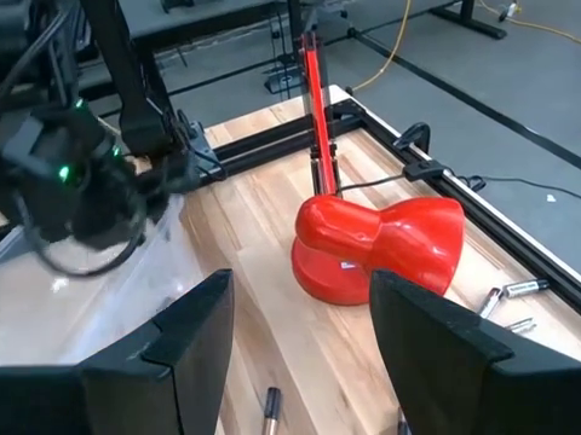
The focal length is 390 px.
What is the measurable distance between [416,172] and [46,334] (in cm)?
57.8

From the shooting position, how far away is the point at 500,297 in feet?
1.550

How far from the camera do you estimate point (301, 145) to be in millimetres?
741

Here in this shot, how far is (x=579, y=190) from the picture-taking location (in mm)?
1762

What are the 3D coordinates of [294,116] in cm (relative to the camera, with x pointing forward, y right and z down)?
(82.8, 0.8, -21.2)

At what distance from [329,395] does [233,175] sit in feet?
1.382

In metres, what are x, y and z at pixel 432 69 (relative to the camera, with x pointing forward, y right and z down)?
(2.684, 0.950, -0.995)

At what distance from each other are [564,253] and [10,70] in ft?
5.875

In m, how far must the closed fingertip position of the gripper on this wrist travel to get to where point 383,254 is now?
0.253

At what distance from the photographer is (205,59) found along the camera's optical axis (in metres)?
3.258

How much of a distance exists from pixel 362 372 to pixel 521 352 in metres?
0.403

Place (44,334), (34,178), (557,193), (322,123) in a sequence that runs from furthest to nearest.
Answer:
(557,193)
(44,334)
(322,123)
(34,178)

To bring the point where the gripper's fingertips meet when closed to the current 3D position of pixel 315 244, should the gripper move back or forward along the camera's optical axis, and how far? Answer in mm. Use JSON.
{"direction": "forward", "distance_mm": 256}

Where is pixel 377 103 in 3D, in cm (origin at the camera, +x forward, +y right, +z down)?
(248.1, 53.5, -71.2)

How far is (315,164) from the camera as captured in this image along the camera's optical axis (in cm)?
47.6

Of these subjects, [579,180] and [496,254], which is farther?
[579,180]

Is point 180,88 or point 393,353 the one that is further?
point 180,88

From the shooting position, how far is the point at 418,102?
2433 mm

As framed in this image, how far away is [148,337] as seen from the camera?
66 mm

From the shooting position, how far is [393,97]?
2.501 m

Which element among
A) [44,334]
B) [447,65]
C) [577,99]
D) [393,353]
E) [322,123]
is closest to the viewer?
[393,353]

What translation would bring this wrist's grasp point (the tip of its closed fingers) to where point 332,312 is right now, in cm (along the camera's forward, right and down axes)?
(38.2, 4.6, 9.9)

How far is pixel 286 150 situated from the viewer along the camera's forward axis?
73.4 cm

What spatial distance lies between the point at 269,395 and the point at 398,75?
2655mm

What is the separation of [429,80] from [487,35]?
79.1 centimetres

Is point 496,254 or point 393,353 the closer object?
point 393,353

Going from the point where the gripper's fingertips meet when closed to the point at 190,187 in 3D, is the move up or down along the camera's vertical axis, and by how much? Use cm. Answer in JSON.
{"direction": "up", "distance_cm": 4.9}
